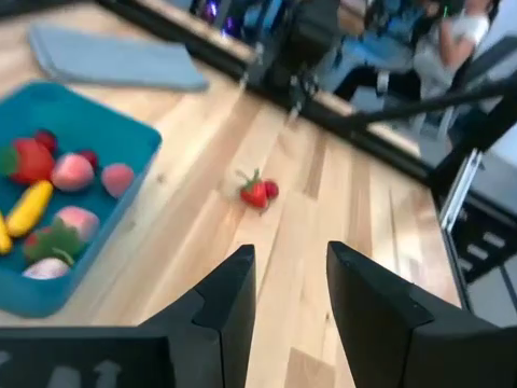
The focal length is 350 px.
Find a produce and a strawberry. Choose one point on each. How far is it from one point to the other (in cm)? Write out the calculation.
Produce: at (25, 215), depth ≈ 27.7 cm
Strawberry: at (28, 163), depth ≈ 29.5 cm
Difference across the image ≈ 4.4 cm
Depth difference = 29.5 − 27.7 = 1.8 cm
Total distance = √(difference across the image² + depth difference²) = √(4.4² + 1.8²) = 4.8 cm
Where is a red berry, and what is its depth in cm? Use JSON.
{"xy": [269, 184], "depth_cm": 44.0}
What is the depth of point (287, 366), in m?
0.300
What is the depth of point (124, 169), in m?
0.335
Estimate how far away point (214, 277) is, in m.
0.080
